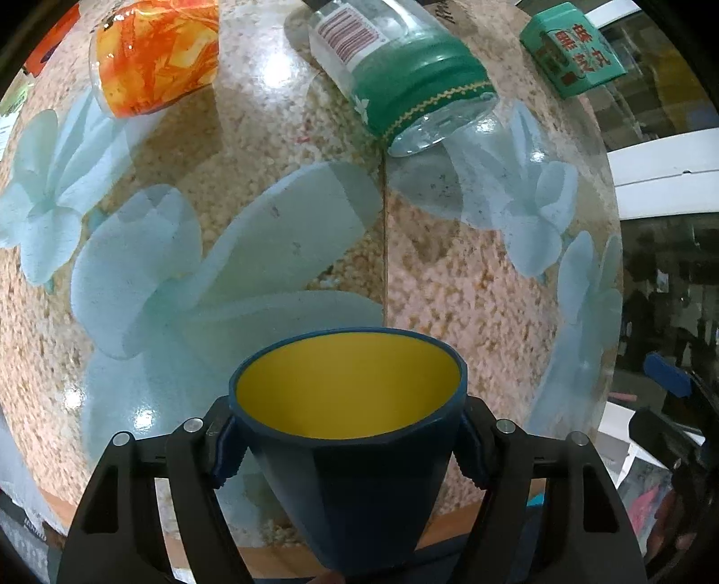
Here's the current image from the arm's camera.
Guess how far the surface at (519, 236) is from the lens.
(A) 158 millimeters (B) 52 millimeters (C) 91 millimeters
A
What distance separates the surface at (454, 104) from the camera?
(A) 79 millimeters (B) 42 millimeters
A
I'd like the distance from the camera to the surface at (487, 419).
(A) 247 millimeters (B) 80 millimeters (C) 140 millimeters
B
